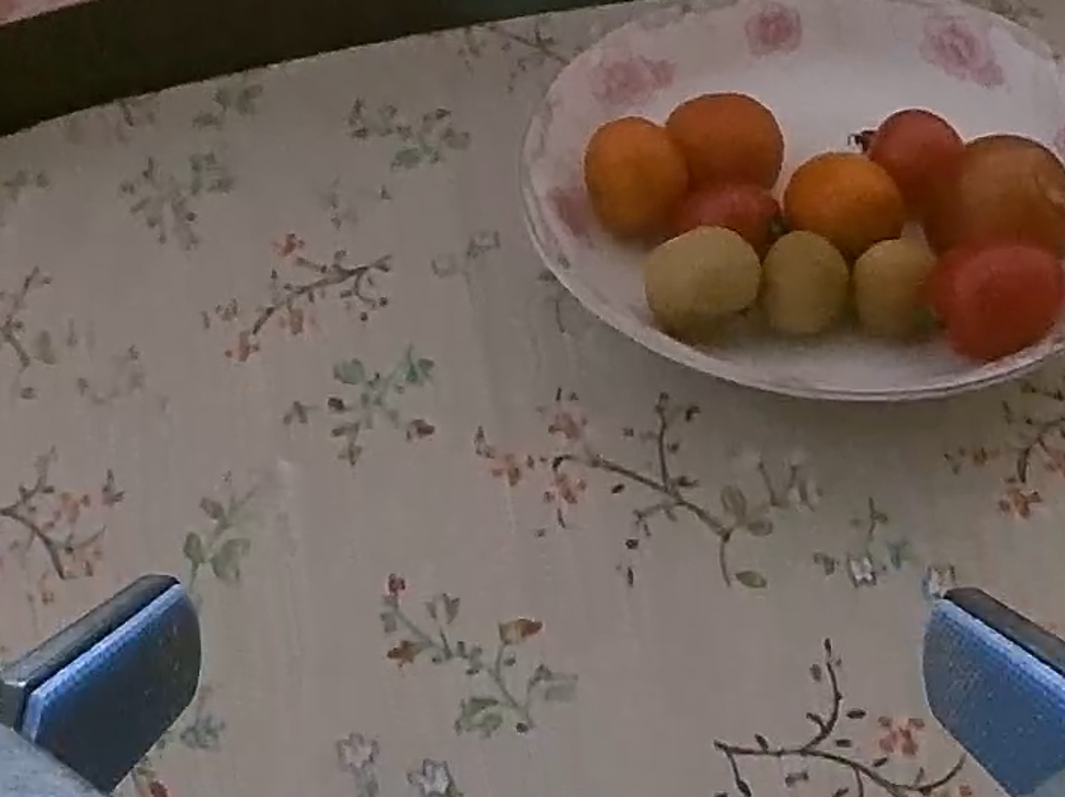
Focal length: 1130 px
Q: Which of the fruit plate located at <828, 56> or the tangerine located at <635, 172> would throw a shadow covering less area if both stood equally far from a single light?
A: the tangerine
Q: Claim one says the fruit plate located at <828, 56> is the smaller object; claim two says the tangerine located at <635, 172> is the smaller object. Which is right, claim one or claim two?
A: claim two
